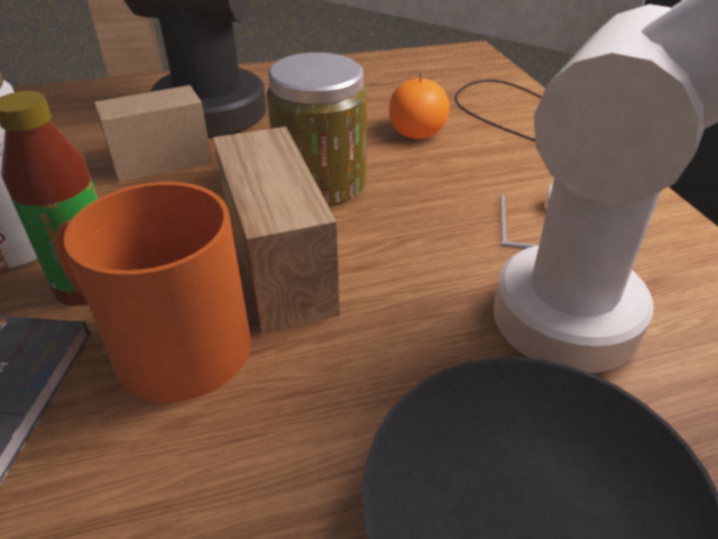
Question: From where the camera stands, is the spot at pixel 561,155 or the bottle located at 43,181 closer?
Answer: The spot at pixel 561,155.

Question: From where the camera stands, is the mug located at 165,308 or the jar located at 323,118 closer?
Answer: The mug.

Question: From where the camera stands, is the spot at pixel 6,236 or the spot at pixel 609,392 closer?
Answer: The spot at pixel 609,392.

